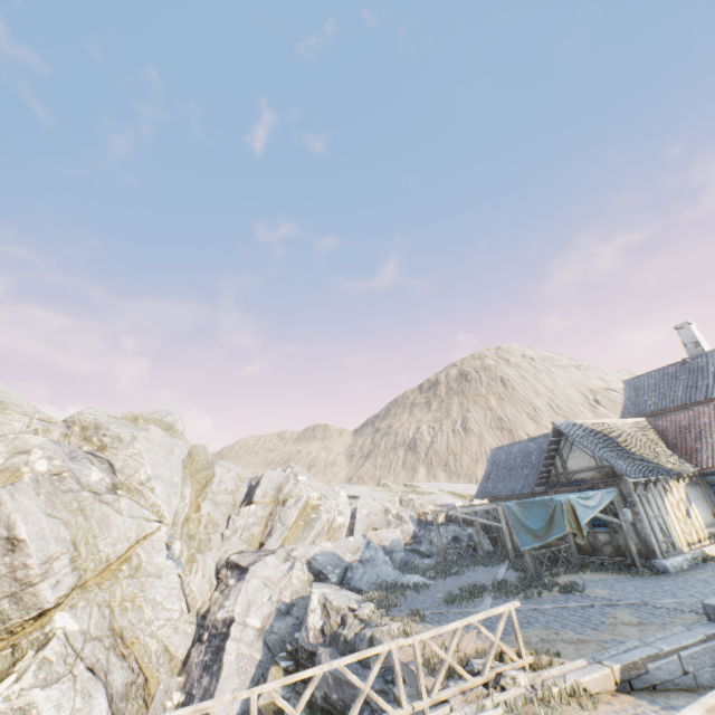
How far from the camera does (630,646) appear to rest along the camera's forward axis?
820 centimetres

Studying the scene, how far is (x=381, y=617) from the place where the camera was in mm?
12281

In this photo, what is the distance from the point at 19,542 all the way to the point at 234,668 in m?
9.81

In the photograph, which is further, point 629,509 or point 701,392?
point 701,392

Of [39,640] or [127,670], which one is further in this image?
[127,670]

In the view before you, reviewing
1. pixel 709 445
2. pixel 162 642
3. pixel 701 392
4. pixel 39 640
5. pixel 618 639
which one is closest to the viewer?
pixel 618 639

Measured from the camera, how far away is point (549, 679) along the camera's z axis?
7.07 metres

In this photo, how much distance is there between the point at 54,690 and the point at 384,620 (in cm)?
1142

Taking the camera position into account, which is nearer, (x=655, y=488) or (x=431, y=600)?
(x=431, y=600)

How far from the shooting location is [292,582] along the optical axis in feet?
59.6

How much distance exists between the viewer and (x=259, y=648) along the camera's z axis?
15.3m

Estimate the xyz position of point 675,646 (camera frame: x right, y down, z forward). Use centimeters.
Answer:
(690, 627, 776)

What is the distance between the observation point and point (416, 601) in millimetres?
14469

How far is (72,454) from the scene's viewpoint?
1831 cm

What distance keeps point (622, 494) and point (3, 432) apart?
2909 centimetres

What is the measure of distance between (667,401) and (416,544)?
18.5 m

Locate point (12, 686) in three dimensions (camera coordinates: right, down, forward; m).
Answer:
(-11.22, 10.71, 11.64)

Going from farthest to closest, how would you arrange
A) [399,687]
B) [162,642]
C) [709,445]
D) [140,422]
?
[140,422], [709,445], [162,642], [399,687]

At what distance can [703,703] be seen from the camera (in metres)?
3.79

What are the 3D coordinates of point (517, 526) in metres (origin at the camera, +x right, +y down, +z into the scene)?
(7.06, 7.45, 15.73)

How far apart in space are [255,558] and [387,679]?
35.3 feet

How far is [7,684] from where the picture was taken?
38.3ft

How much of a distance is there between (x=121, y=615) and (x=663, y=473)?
2398 centimetres
